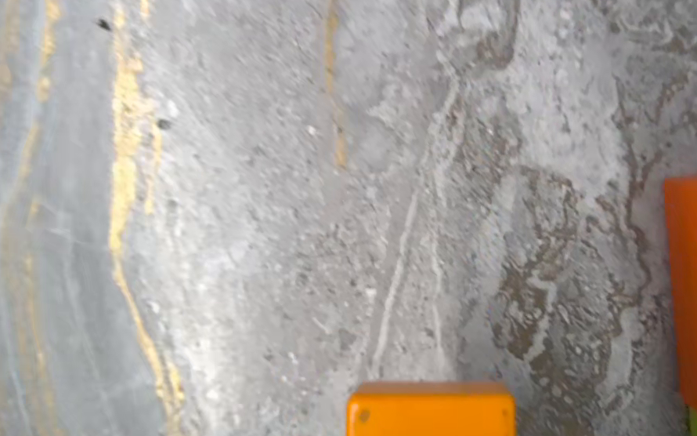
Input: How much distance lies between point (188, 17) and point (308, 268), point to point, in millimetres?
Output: 68 mm.
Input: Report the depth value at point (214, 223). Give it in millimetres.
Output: 149 mm.
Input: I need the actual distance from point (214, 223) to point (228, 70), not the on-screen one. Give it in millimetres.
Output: 38 mm.
